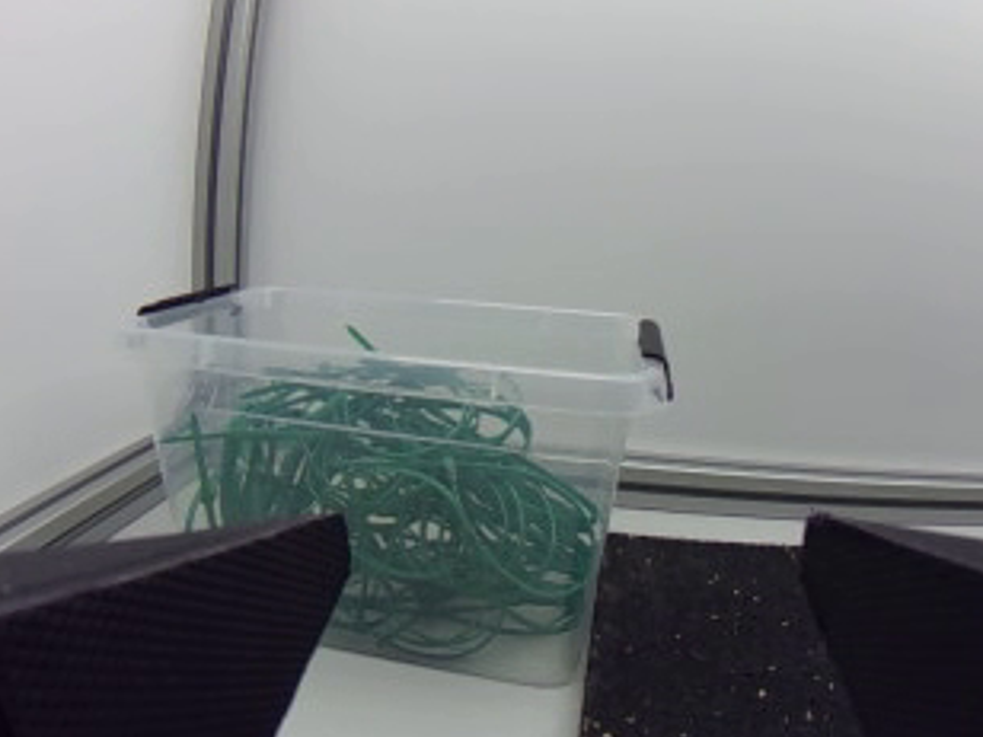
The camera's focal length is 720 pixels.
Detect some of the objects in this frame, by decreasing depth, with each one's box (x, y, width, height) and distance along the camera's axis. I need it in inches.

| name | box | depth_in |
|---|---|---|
| green cable | [163, 367, 440, 290] | 13.1 |
| clear plastic bin | [128, 287, 545, 399] | 12.5 |

